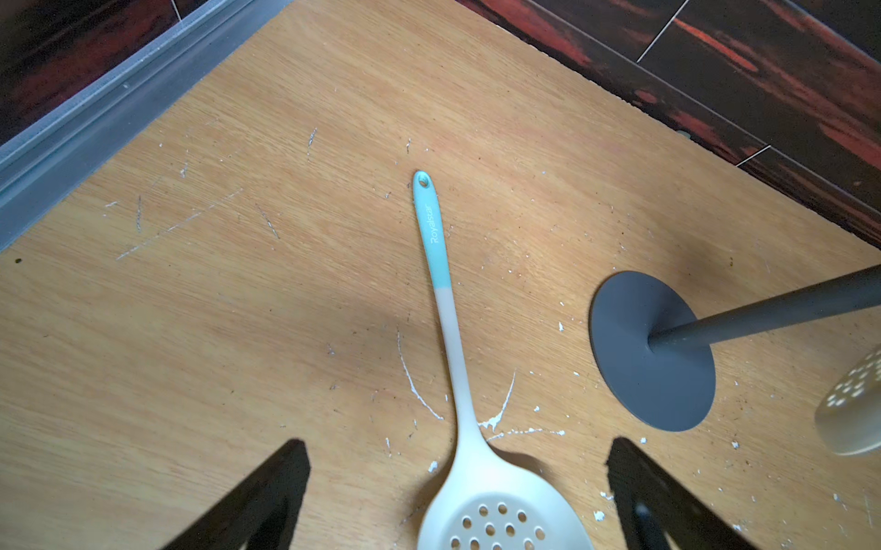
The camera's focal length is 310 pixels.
Looking at this wrist-camera photo, should the end effector go up or down to be pointed right at the handle near (x=426, y=203)?
Answer:
Up
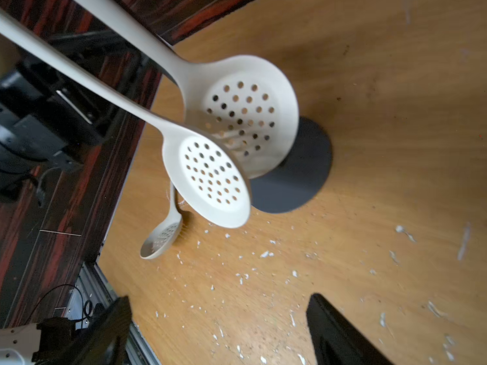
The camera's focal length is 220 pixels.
Looking at this wrist-camera photo, should the end effector go up or down to be pointed right at the handle near (x=177, y=64)?
Answer:
Up
